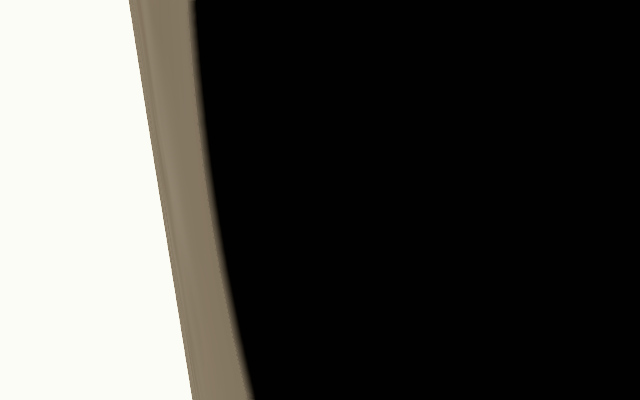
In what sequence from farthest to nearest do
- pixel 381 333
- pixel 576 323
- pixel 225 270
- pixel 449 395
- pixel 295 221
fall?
pixel 225 270
pixel 295 221
pixel 381 333
pixel 449 395
pixel 576 323

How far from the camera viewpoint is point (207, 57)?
0.342 meters

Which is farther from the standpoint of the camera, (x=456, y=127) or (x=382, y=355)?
(x=382, y=355)

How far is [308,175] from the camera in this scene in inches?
6.20

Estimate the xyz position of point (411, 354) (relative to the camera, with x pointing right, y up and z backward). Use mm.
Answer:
(34, -57, -106)

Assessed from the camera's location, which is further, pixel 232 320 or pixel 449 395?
pixel 232 320

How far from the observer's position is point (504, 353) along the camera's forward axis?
7.5 cm

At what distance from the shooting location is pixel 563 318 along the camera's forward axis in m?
0.063

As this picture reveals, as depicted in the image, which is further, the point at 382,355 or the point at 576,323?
the point at 382,355

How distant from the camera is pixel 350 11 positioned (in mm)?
109

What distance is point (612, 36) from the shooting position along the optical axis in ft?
0.165

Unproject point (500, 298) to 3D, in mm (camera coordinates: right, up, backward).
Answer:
(47, -25, -74)

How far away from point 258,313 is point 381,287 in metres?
0.218

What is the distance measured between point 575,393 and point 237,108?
10.58 inches

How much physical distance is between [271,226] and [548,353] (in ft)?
0.598

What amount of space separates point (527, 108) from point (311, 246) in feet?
0.409

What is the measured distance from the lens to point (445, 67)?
78mm

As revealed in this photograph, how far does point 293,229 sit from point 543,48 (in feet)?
0.495

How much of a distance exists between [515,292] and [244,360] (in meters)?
0.420

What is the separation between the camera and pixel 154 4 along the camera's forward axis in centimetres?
3.5

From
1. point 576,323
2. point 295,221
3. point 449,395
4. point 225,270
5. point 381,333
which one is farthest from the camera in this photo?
point 225,270

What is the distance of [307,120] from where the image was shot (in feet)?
0.492

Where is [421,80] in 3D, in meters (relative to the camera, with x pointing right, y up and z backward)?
(0.030, 0.036, -0.086)
